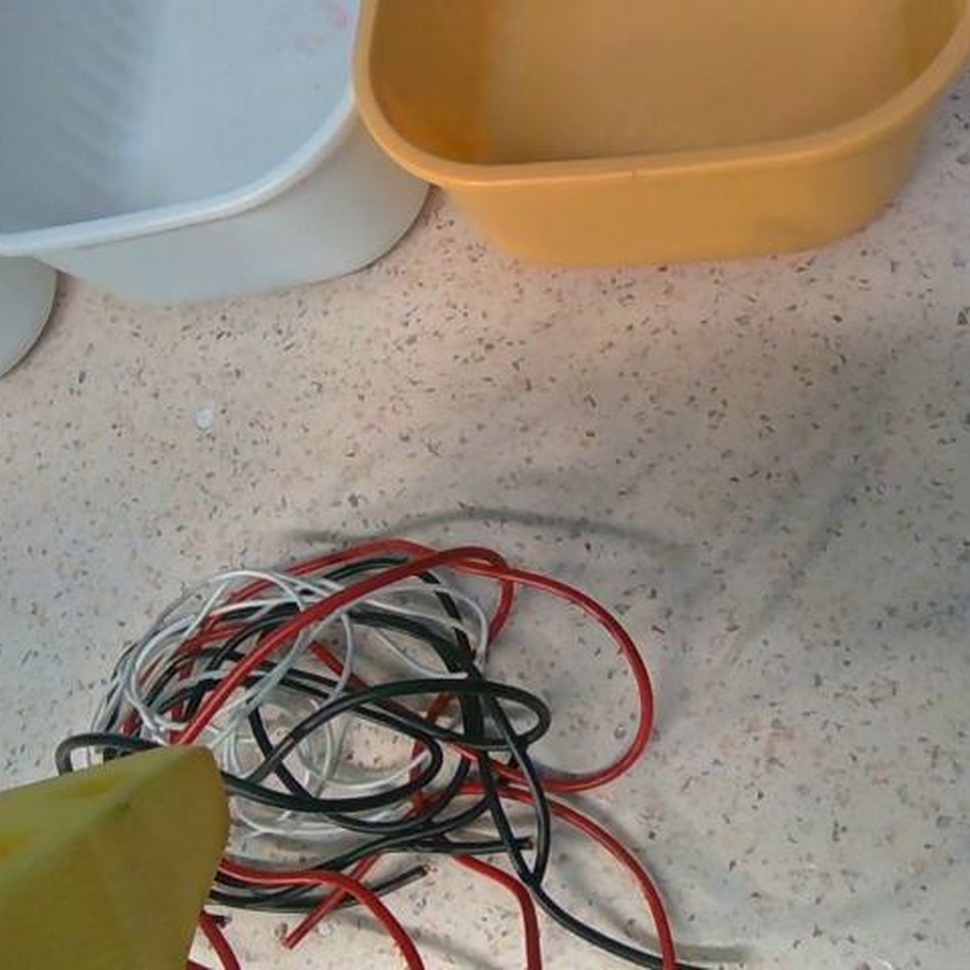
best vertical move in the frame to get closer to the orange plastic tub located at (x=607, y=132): up
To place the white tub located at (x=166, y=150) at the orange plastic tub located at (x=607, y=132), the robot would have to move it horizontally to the right in the image.
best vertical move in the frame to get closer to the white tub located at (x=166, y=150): up
